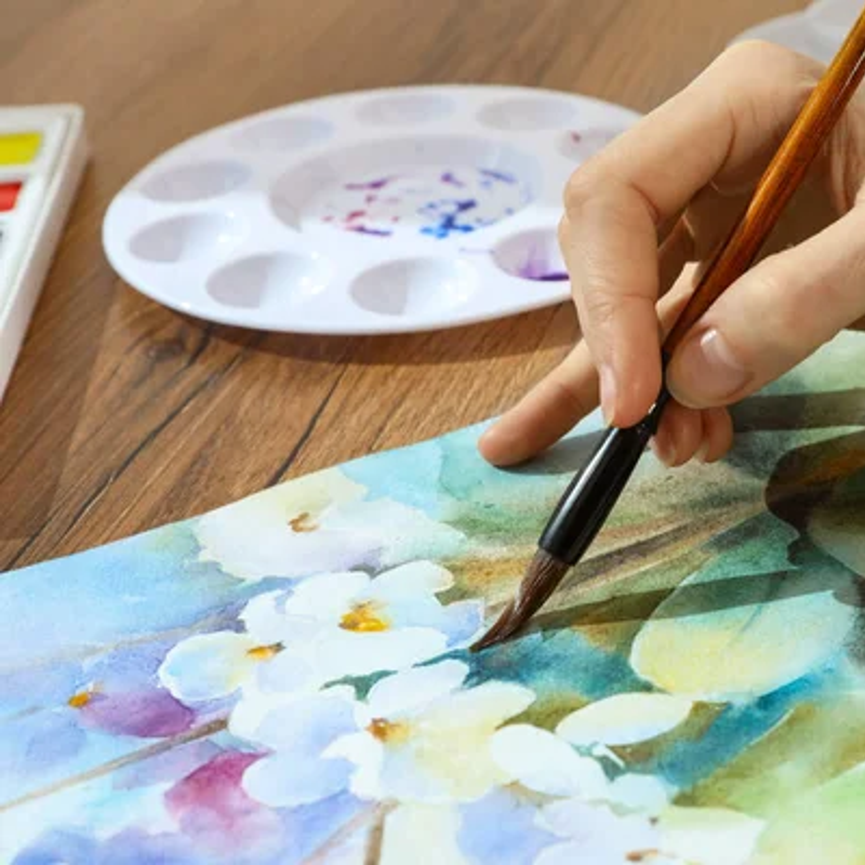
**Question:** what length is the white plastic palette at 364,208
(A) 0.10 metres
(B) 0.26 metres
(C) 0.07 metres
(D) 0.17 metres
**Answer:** D

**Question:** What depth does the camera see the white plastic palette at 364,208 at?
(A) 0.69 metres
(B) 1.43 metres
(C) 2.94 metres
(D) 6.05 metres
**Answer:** A

